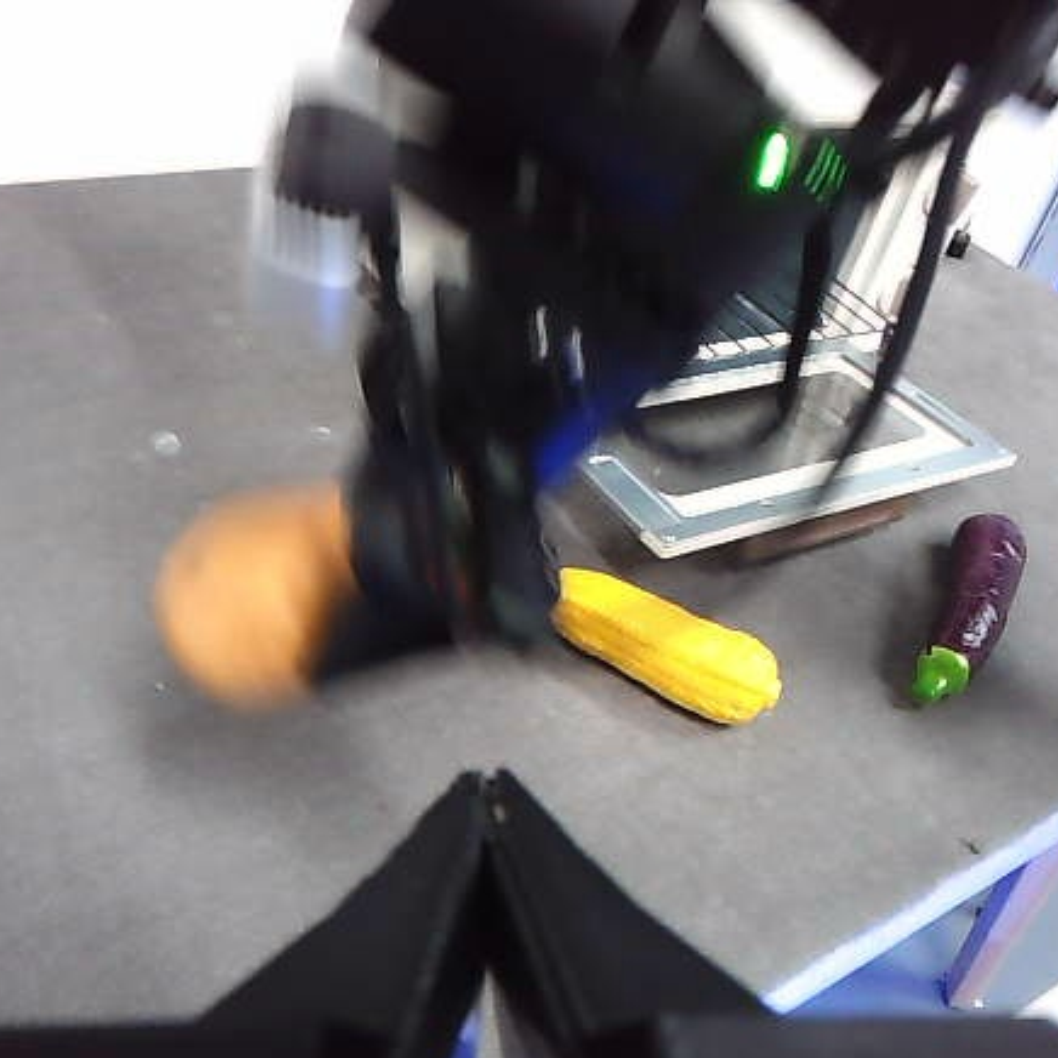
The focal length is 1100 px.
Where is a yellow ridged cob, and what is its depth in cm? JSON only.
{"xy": [712, 668], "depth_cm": 52.7}
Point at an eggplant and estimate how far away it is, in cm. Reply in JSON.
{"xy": [986, 547], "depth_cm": 64.8}
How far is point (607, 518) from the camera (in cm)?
66.0
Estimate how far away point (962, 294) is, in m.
0.986
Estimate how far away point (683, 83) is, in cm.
25.3
